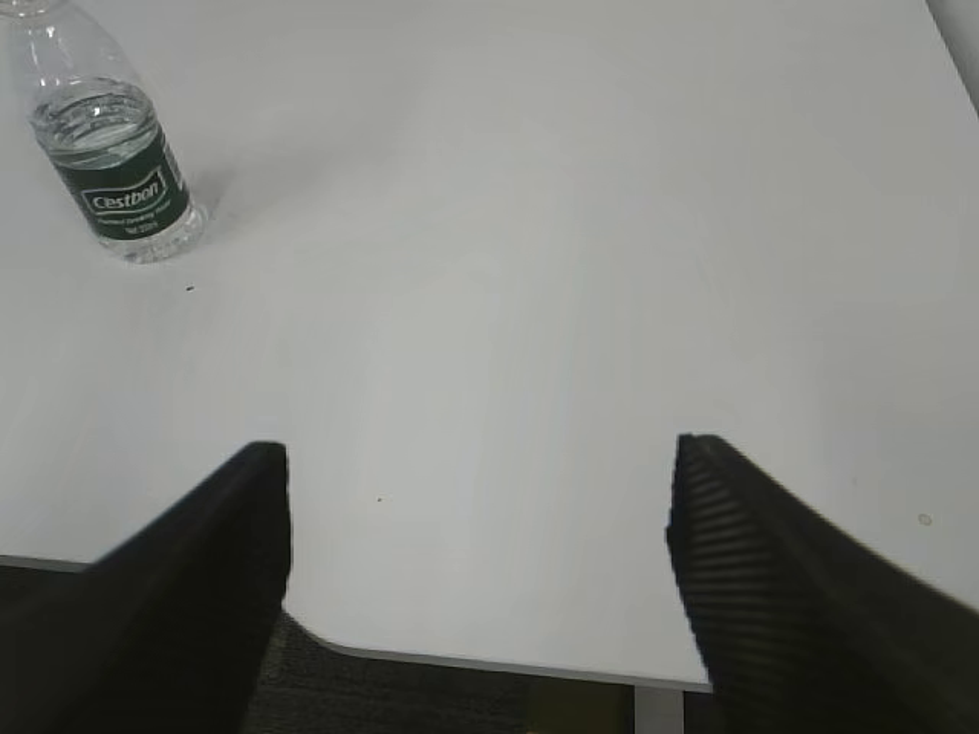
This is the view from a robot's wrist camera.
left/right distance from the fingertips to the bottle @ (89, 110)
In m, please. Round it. left: 0.19m
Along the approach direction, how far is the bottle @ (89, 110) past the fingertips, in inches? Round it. 12in
